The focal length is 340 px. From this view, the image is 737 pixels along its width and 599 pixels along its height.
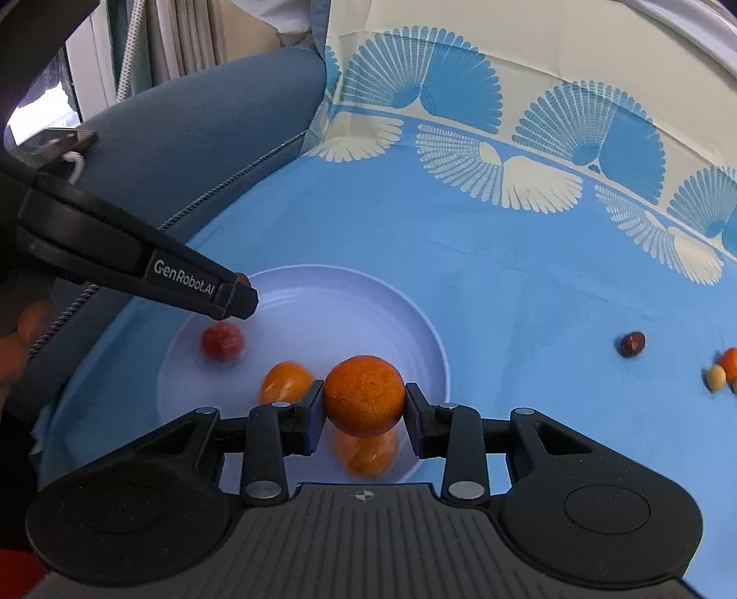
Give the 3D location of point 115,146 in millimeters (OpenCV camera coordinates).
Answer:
(-234, -152, 232)

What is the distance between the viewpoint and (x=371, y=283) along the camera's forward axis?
0.276 metres

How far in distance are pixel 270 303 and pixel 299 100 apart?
35.5cm

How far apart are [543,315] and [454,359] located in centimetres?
10.3

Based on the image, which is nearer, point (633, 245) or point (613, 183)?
point (633, 245)

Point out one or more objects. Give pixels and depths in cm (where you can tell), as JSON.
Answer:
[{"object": "phone", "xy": [51, 141]}, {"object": "round orange", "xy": [364, 395], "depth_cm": 12.4}, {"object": "red fruit", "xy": [222, 341], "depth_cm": 23.3}]

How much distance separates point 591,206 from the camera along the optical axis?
0.409 metres

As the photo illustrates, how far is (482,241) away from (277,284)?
8.68 inches

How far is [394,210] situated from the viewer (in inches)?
15.36

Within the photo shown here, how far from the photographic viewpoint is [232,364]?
240mm

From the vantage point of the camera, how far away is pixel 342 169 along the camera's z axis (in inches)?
17.85

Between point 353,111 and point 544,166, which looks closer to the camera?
point 544,166

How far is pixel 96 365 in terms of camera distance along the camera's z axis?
0.221 metres

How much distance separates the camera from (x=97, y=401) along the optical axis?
0.681 ft

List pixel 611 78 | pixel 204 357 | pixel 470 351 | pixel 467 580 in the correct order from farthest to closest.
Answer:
pixel 611 78 > pixel 470 351 > pixel 204 357 > pixel 467 580

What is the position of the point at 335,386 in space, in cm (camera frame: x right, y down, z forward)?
(-1.2, 3.0, 13.0)

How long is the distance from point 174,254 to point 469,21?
1.826 ft

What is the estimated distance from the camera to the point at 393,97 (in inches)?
19.05
